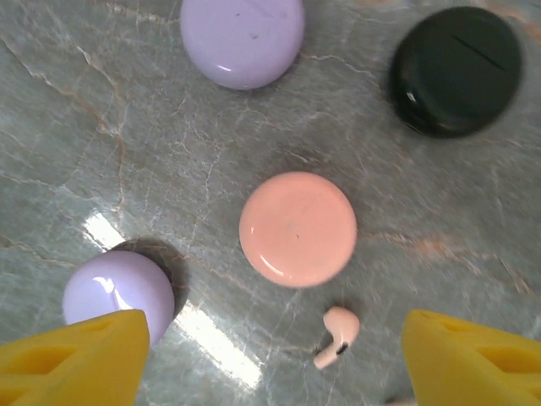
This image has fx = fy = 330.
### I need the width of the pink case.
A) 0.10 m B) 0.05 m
B)

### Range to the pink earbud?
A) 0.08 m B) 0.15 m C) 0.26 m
B)

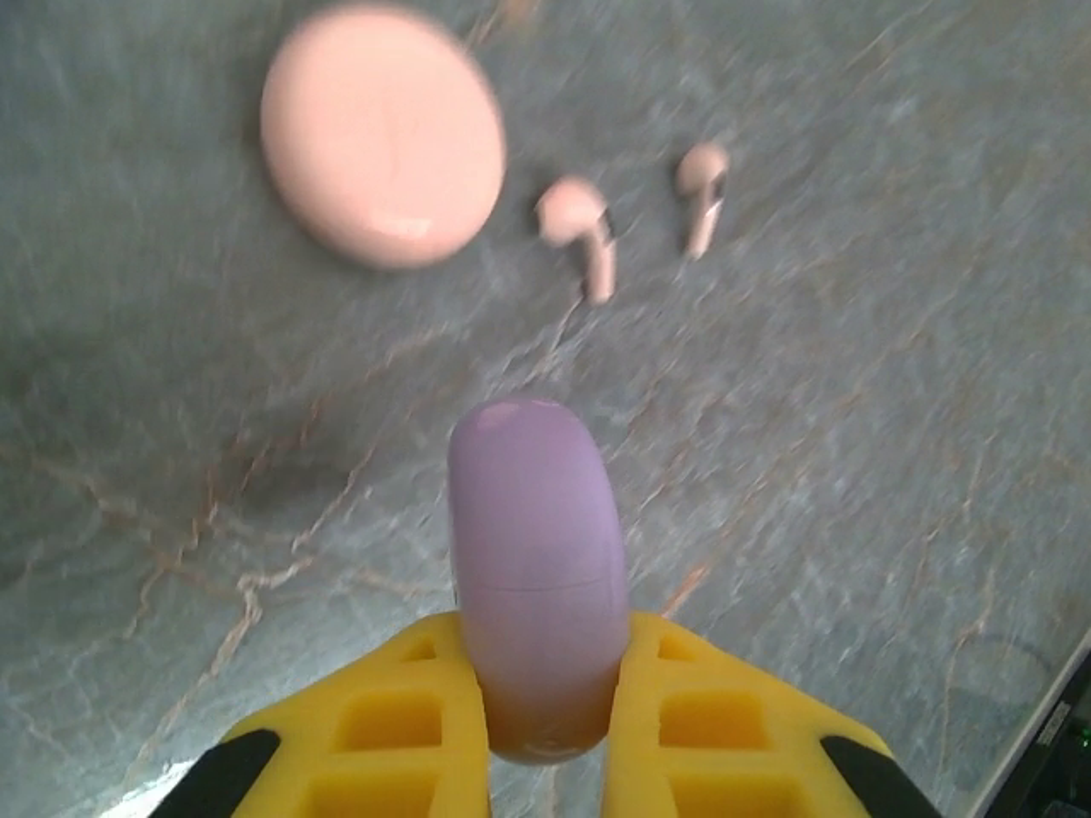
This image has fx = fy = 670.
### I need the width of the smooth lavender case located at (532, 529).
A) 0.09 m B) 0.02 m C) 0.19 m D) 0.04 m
B)

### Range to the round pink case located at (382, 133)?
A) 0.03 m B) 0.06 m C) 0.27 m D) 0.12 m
D)

